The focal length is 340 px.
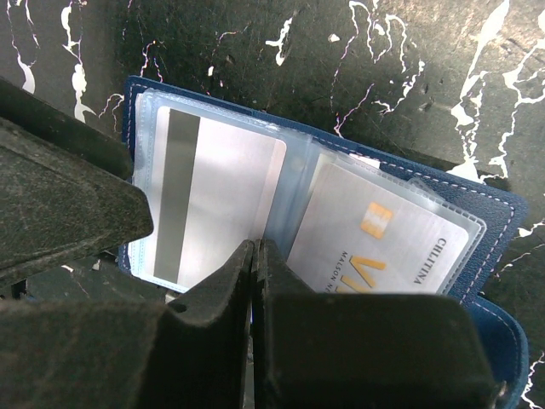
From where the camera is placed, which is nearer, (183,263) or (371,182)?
(371,182)

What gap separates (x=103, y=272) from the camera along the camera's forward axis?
0.674ft

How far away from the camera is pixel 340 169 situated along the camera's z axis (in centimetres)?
12.3

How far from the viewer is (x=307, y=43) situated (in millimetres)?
121

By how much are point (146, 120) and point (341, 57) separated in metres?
0.080

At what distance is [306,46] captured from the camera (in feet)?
0.398

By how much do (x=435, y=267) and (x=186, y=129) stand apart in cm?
10.7

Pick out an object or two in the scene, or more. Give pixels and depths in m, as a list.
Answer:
- card holder [501, 223]: 0.113 m

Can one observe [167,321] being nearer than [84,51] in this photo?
Yes

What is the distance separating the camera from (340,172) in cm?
12.3

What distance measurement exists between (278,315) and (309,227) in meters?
0.097

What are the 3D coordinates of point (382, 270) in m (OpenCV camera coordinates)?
(0.040, 0.023, 0.122)

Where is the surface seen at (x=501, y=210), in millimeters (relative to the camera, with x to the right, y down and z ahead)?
(77, 1, 112)

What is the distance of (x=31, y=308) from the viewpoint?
33 mm

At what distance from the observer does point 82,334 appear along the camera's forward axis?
0.031m

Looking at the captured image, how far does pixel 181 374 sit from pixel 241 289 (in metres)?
0.053

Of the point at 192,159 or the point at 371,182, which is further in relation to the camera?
the point at 192,159

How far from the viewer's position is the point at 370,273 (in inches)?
4.87
